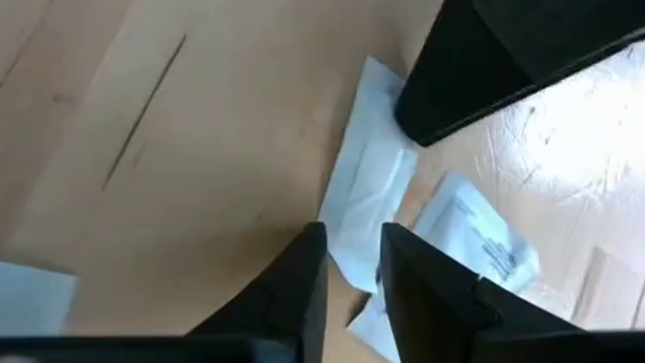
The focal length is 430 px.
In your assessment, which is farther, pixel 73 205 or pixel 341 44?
pixel 341 44

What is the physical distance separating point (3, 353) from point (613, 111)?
0.642 ft

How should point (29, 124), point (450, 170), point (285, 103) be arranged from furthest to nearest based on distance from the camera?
point (450, 170) → point (285, 103) → point (29, 124)

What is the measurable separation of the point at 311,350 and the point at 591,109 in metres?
0.145

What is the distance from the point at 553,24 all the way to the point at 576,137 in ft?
0.286

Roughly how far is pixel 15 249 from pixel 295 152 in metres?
0.059

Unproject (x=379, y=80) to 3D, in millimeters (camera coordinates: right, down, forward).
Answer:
(15, -27, 114)

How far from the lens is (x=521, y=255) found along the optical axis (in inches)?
5.77

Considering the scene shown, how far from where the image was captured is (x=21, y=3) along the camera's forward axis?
76mm

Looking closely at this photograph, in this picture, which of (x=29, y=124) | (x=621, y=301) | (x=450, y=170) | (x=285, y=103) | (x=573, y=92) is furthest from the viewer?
(x=621, y=301)

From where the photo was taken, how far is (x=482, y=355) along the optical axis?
0.194ft

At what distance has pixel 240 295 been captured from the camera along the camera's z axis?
6.9cm

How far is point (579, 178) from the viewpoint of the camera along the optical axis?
0.159 metres

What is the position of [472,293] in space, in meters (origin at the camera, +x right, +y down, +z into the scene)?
(0.024, 0.018, 0.071)

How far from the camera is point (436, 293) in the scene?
72 millimetres

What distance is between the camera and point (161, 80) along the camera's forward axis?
0.291 ft

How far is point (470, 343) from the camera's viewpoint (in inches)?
2.45

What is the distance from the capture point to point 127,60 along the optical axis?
0.085 meters

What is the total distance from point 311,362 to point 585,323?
0.144 m

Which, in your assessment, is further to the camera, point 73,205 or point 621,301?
point 621,301

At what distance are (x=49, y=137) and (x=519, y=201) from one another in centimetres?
13.4

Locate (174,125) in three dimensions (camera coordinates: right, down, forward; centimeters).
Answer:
(-3.1, -1.2, 9.1)
